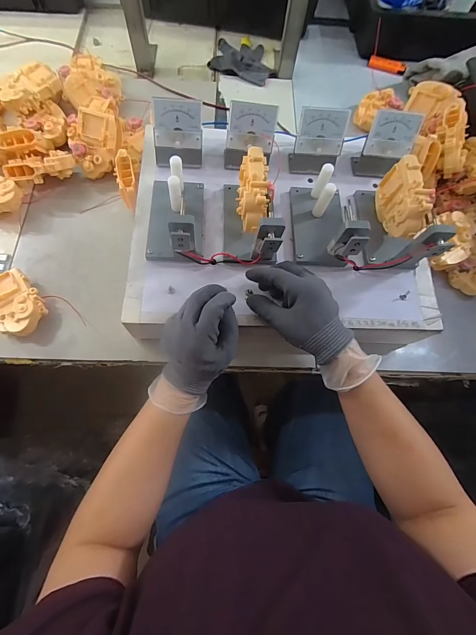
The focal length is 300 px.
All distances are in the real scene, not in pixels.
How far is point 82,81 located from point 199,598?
73.0 centimetres

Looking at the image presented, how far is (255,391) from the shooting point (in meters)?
1.023

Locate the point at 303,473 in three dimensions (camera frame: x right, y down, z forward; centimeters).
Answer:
(10.6, 25.7, 51.7)

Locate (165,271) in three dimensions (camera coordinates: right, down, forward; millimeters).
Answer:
(-92, -58, 375)

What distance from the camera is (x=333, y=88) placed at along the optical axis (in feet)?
2.110

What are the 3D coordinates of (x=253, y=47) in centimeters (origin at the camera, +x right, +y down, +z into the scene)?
(3.3, -59.9, 65.8)

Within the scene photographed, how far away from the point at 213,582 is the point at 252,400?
83.3cm

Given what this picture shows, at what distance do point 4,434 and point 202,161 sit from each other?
117.4 cm

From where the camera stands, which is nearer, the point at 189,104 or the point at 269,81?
the point at 189,104

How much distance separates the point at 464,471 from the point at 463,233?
38.6cm

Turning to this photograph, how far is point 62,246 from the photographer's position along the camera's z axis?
18.15 inches

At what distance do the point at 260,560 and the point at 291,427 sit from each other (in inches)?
14.82

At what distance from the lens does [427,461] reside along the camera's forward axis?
31.6 cm

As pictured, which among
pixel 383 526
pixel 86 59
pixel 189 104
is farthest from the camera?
pixel 86 59

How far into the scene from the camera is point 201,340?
0.307 metres

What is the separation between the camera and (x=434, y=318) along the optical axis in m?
0.394

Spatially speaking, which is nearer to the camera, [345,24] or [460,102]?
[460,102]

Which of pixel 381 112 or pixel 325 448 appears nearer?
pixel 381 112

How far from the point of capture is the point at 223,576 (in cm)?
21.1

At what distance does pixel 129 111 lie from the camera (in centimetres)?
56.9

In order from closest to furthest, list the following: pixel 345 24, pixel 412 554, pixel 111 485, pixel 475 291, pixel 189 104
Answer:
pixel 412 554
pixel 111 485
pixel 189 104
pixel 475 291
pixel 345 24

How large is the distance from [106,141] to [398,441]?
56.9cm

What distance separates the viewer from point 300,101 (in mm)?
639
